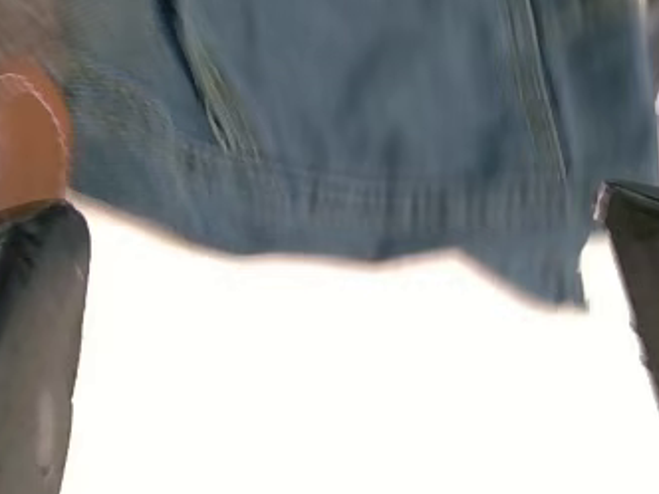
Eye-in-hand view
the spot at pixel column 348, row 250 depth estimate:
0.26 metres
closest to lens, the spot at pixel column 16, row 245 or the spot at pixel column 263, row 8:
the spot at pixel column 16, row 245
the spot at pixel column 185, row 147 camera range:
0.21 metres
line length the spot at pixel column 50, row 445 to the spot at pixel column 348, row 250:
0.19 metres
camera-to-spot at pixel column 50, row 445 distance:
0.08 metres
